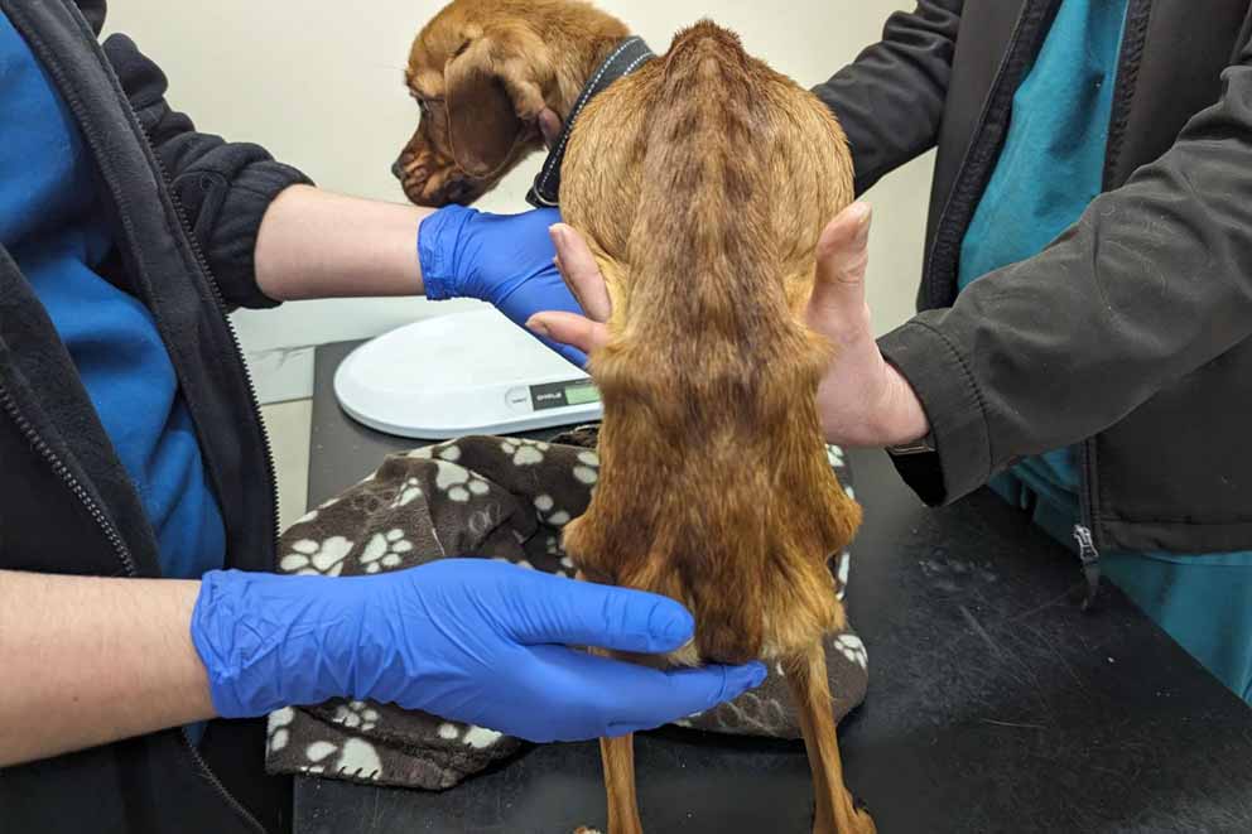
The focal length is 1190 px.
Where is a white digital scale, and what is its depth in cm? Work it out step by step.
Location: (463, 380)
Edge pixels: (335, 377), (595, 387)
Size in pixels = sqrt((595 - 335)**2 + (387 - 377)**2) = 260 px
True size ~ 18.9 cm
Distance from the camera = focal length * true size / size in pixels = 1190 * 18.9 / 260 = 86.5 cm
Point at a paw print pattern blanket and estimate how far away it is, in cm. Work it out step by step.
Location: (478, 525)
Edge pixels: (282, 570), (842, 586)
Size in pixels = sqrt((842 - 282)**2 + (586 - 570)**2) = 560 px
True size ~ 29.9 cm
Distance from the camera = focal length * true size / size in pixels = 1190 * 29.9 / 560 = 63.5 cm
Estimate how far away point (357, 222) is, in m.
0.671
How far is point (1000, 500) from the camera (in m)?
0.730
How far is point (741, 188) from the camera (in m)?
0.441
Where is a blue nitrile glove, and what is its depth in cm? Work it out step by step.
Location: (454, 650)
Edge pixels: (192, 630), (762, 670)
Size in pixels = sqrt((762 - 192)**2 + (670 - 630)**2) = 571 px
True size ~ 23.9 cm
Distance from the camera = focal length * true size / size in pixels = 1190 * 23.9 / 571 = 49.8 cm
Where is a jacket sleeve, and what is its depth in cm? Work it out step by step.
Location: (207, 177)
Edge pixels: (121, 35), (275, 303)
Size in pixels = sqrt((275 - 121)**2 + (303 - 35)**2) = 309 px
True size ~ 16.8 cm
Distance from the camera = focal length * true size / size in pixels = 1190 * 16.8 / 309 = 64.7 cm
